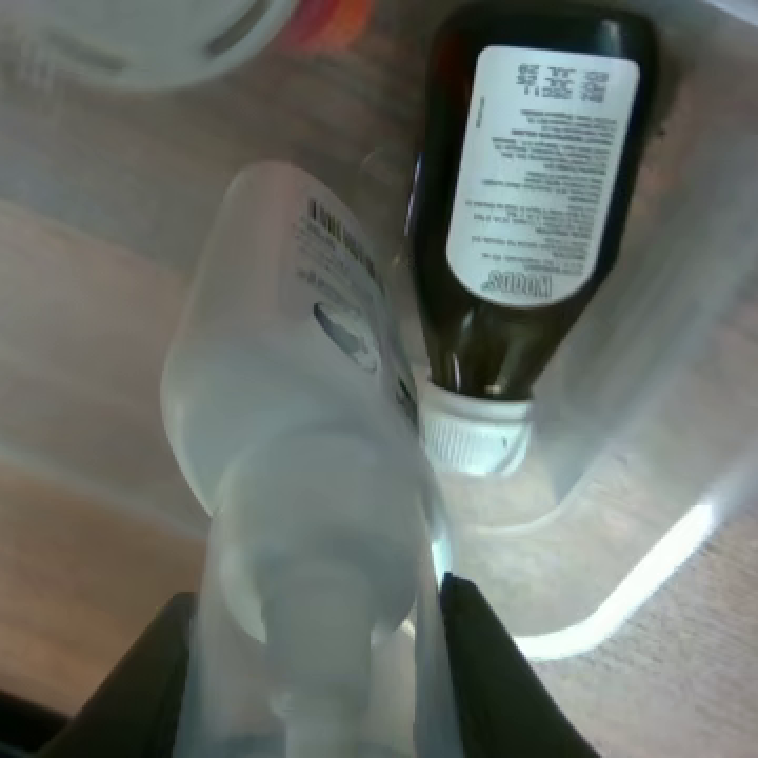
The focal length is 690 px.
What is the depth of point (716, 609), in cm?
25.6
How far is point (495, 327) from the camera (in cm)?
16.5
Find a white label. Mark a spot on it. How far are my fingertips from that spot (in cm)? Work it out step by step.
Where the fingertips would meet: at (283, 627), depth ≈ 9.5 cm
White label: at (550, 106), depth ≈ 14.9 cm
Ahead = object depth - fingertip depth = 14.9 - 9.5 = 5.4 cm
Right of the fingertips ≈ 5.9 cm
Down from the fingertips ≈ -9.4 cm
Distance = sqrt(ahead^2 + right^2 + down^2) = sqrt(5.4^2 + 5.9^2 + (-9.4)^2) = 12.3 cm
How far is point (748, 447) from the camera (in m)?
0.22
